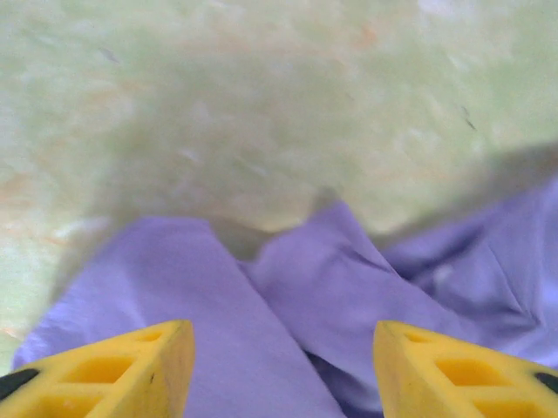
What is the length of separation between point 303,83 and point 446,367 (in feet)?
0.48

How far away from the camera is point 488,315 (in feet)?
0.57

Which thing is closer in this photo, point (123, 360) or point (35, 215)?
point (123, 360)

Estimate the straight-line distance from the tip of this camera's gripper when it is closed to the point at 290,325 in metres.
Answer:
0.08

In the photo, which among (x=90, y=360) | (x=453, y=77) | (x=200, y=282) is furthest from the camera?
(x=453, y=77)

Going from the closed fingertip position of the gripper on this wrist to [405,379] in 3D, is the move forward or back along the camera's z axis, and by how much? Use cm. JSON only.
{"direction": "back", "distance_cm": 2.4}

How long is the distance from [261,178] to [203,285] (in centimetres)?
6.0

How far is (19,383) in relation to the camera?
0.06 m

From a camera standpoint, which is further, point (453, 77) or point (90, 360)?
point (453, 77)

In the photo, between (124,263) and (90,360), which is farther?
(124,263)

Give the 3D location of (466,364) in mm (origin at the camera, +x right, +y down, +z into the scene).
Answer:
(39, 32, 71)

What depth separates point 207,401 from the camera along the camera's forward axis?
156 millimetres

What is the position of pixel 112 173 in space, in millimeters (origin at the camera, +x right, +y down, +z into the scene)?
(-85, -18, 172)

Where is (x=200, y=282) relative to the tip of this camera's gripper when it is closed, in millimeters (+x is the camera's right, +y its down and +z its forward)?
(-38, 5, 66)

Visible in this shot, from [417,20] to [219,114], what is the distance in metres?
0.12

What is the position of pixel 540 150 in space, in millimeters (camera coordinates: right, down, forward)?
(143, -32, 185)

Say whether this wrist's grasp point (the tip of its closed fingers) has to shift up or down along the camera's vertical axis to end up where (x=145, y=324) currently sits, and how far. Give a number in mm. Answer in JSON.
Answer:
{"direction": "down", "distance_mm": 24}

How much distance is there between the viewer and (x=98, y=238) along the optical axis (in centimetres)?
17.3

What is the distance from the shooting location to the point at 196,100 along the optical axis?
17.4 cm

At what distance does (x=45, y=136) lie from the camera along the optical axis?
17.0cm

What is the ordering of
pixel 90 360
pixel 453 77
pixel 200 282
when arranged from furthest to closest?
pixel 453 77, pixel 200 282, pixel 90 360

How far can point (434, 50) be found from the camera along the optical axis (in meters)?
0.18

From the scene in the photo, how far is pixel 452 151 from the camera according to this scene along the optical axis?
182 mm

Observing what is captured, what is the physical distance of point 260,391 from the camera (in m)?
0.16

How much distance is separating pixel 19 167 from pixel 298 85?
0.482 ft

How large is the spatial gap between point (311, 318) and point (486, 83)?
0.15 metres

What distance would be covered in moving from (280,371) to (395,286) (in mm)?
68
